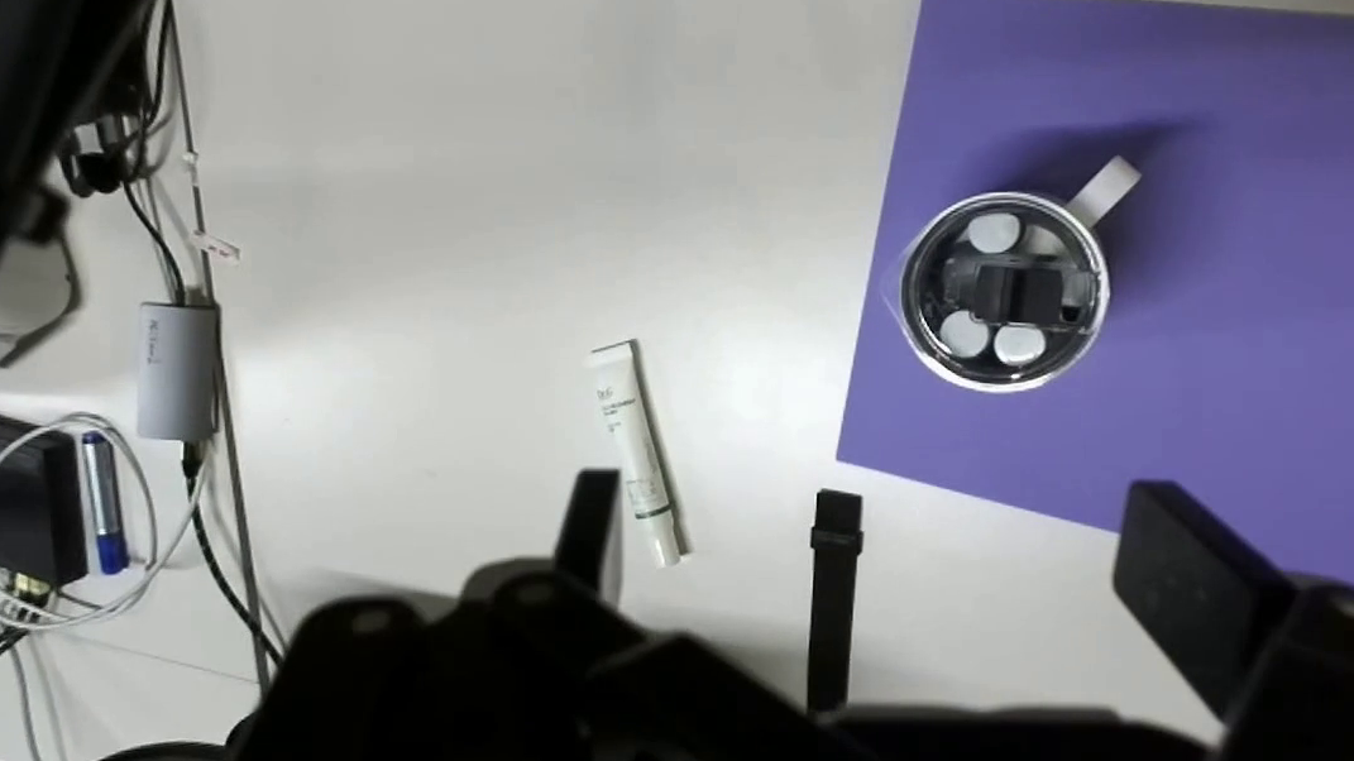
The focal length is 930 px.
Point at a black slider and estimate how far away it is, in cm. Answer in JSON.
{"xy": [1019, 295], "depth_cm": 39.4}
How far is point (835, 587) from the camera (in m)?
0.566
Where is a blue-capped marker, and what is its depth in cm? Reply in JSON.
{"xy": [105, 501], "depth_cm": 79.5}
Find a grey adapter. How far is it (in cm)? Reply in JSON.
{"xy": [176, 373], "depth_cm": 70.2}
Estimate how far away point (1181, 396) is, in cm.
47.0
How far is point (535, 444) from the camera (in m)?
0.627
